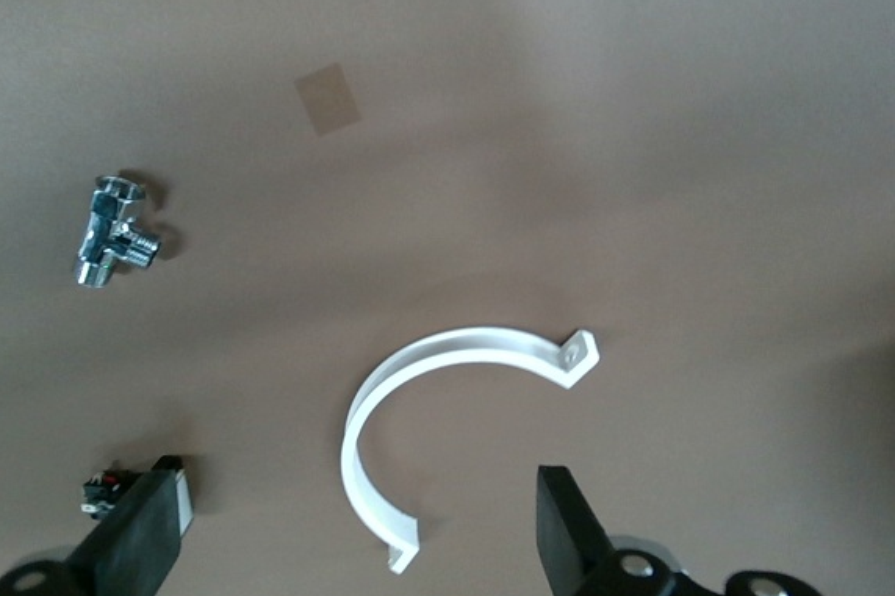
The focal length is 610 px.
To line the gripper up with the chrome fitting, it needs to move fourteen centimetres to the left.
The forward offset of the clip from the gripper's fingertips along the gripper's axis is eighteen centimetres.
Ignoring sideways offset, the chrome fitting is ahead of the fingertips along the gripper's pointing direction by fifteen centimetres.
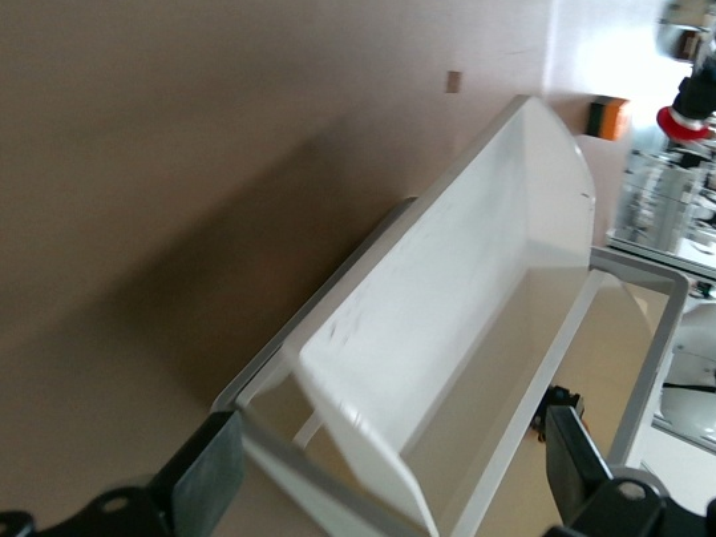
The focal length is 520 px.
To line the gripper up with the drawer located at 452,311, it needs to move three centimetres to the right.
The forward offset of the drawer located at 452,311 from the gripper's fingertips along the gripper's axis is twenty-two centimetres.
